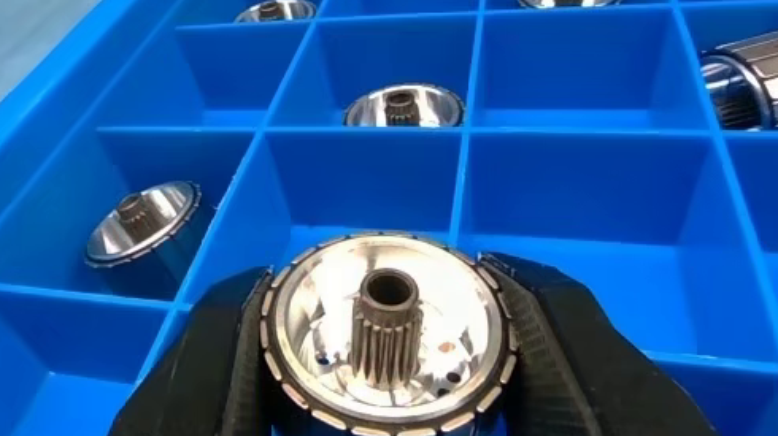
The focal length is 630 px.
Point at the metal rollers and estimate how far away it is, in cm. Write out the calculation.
Position in the image: (385, 357)
Endpoints: (269, 370), (513, 370)
Apparent size = 513 - 269 = 244 px
Physical size ≈ 3.1 cm
Distance from the camera = focal length * physical size / apparent size = 630 * 3.1 / 244 = 8.0 cm
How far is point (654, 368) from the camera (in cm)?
6.8
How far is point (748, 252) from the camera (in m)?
0.111
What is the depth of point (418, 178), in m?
0.159
